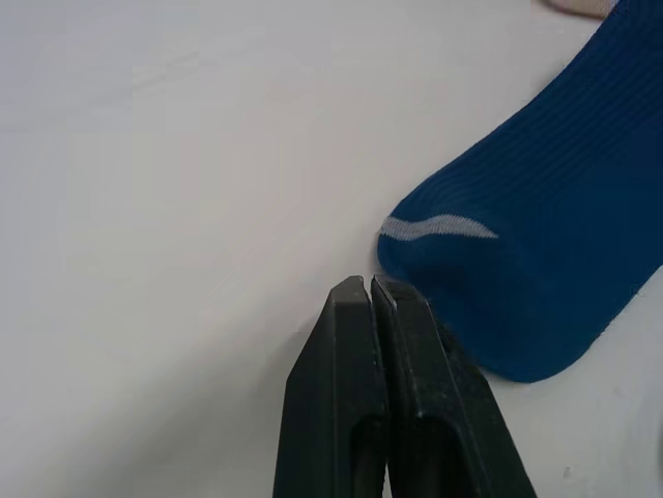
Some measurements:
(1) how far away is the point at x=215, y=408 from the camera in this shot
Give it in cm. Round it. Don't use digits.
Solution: Eleven centimetres
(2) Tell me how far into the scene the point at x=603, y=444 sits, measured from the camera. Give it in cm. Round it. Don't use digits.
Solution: Eleven centimetres
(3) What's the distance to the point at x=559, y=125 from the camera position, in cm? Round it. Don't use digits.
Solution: Fifteen centimetres
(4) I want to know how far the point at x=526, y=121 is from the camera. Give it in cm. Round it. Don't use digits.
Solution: Fifteen centimetres
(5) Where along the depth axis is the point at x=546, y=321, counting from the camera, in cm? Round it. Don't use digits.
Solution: Eleven centimetres
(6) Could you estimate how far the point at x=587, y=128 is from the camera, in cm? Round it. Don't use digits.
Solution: Fifteen centimetres
